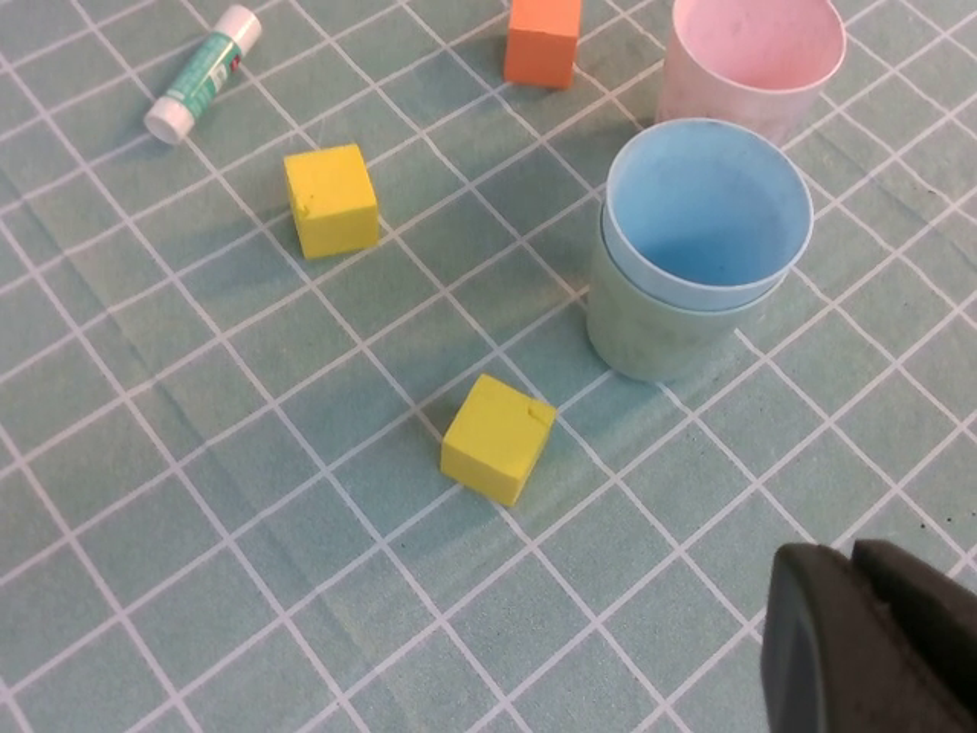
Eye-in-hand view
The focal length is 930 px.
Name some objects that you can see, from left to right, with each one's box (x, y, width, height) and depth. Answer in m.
glue stick: [143, 5, 118, 140], 0.453 m
yellow cube: [284, 144, 96, 114], 0.414 m
yellow cube: [441, 374, 116, 133], 0.369 m
orange block: [504, 0, 78, 89], 0.476 m
light green cup: [586, 228, 194, 154], 0.381 m
blue cup: [603, 119, 211, 193], 0.395 m
pink cup: [656, 0, 190, 145], 0.455 m

